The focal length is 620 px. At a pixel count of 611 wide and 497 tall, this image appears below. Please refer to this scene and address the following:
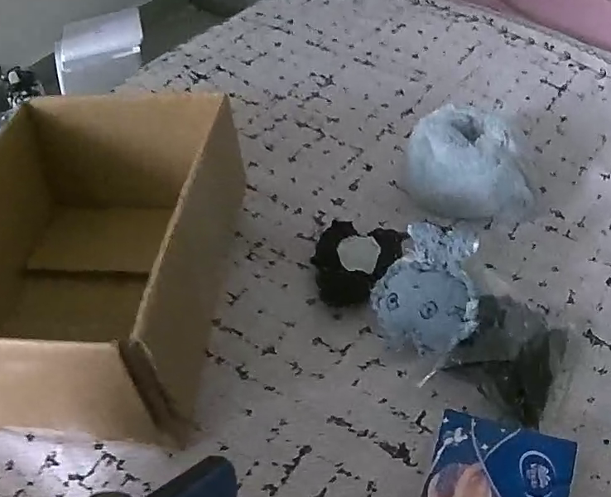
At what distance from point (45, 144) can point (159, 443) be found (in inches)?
9.07

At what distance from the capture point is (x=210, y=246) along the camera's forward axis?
34.3cm

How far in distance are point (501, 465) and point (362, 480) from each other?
0.224 ft

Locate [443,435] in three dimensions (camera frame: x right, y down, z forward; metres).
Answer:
(0.064, 0.088, 0.278)

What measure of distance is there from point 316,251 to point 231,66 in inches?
10.06

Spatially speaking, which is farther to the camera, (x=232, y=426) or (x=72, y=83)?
(x=72, y=83)

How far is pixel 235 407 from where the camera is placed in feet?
1.055

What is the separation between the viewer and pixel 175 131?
0.391 metres

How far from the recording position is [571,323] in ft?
1.114

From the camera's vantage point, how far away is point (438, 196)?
403mm

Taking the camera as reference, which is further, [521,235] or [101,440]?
[521,235]

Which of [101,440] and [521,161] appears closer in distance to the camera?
[101,440]

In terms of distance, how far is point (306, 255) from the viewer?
40.1 cm

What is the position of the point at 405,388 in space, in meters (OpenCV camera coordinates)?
(0.052, 0.074, 0.318)

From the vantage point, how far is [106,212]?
1.411ft

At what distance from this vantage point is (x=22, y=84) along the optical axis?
1228 mm

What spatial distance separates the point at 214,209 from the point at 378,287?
10.2 cm

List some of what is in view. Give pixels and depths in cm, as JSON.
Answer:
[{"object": "dark bag", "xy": [509, 359], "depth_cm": 29.8}, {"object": "blue tissue pack", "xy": [498, 478], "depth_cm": 26.0}, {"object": "pale blue plush", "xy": [426, 301], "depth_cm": 30.9}, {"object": "box", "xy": [58, 268], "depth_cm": 39.1}]
